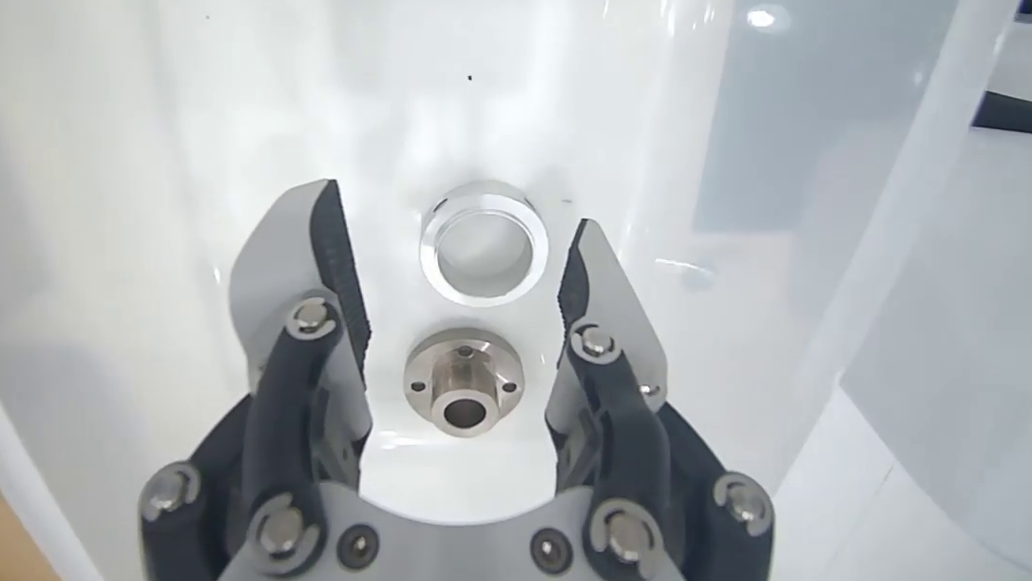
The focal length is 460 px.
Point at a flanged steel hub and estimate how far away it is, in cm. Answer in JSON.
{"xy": [464, 378], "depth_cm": 19.4}
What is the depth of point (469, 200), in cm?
16.9
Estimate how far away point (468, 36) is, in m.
0.153
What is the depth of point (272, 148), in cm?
17.0
